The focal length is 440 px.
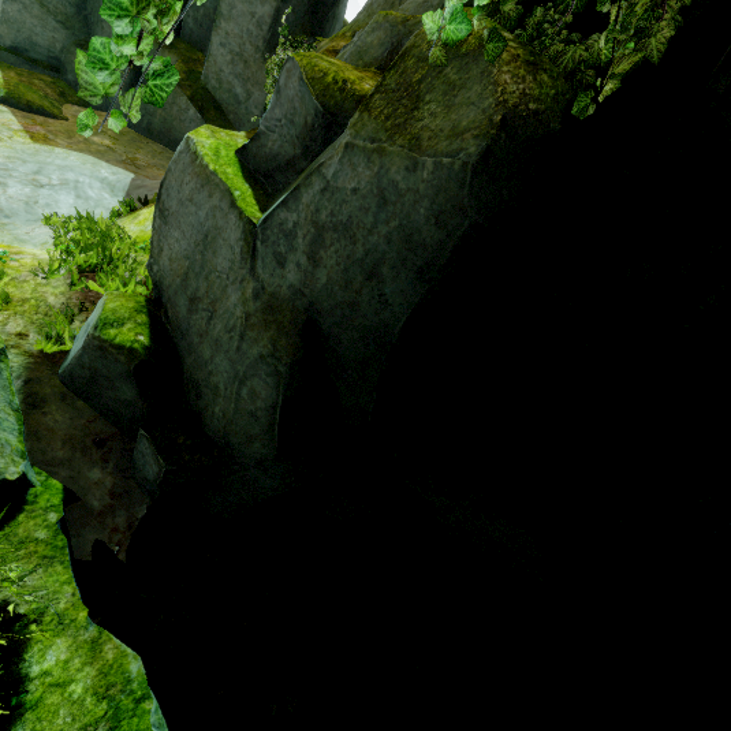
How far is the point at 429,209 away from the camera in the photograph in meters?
3.05

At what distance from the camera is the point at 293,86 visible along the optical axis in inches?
151

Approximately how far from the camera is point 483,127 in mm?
2819

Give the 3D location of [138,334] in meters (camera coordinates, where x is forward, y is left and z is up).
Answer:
(4.27, 2.23, 0.31)

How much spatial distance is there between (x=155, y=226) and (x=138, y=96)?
2.80m

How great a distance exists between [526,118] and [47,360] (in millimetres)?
5157

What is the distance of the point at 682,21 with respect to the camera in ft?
10.8

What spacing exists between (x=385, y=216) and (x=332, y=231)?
1.58ft

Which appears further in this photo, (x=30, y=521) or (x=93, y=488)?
(x=93, y=488)

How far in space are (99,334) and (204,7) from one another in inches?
567

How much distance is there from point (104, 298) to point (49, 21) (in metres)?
14.2

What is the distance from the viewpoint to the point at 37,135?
34.0 ft

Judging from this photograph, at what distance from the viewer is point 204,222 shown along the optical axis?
13.8 feet

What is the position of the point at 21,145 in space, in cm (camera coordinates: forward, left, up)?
(972, 771, 492)

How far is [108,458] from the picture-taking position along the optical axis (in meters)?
4.63

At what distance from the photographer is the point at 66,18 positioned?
42.4 feet

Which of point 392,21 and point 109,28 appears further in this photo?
point 109,28

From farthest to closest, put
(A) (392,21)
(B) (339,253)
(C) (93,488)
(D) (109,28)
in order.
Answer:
(D) (109,28), (A) (392,21), (C) (93,488), (B) (339,253)

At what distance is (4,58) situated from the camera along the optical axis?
42.0 ft

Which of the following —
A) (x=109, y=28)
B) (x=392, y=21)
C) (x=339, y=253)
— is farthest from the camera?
(x=109, y=28)

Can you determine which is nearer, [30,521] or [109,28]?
[30,521]

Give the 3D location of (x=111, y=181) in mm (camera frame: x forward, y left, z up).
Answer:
(10155, 5941, 4308)

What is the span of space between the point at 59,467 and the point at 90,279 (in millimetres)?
2649
